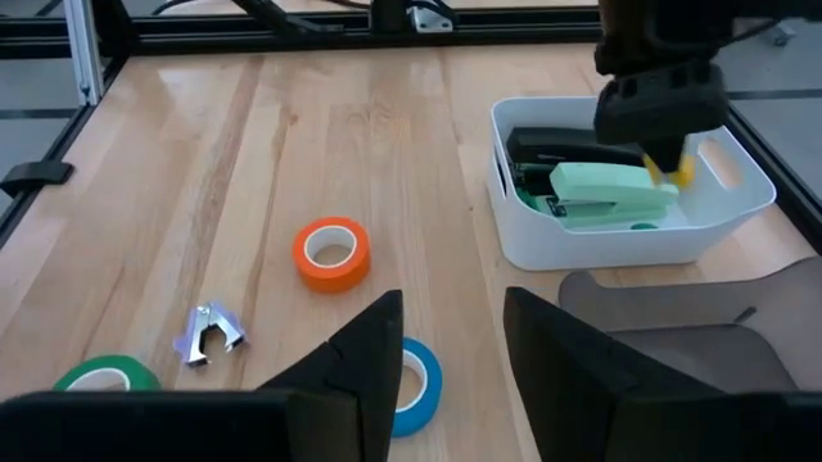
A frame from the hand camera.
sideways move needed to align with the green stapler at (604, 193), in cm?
Just about 14.8 centimetres right.

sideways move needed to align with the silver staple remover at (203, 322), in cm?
Just about 16.5 centimetres left.

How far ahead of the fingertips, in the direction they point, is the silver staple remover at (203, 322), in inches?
6.5 inches.

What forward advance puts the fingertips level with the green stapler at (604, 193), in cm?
24.1 centimetres along the approach axis.

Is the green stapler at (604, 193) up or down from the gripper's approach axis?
You'd move down.

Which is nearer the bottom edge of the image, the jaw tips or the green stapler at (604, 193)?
The jaw tips are closer to the bottom edge than the green stapler at (604, 193).

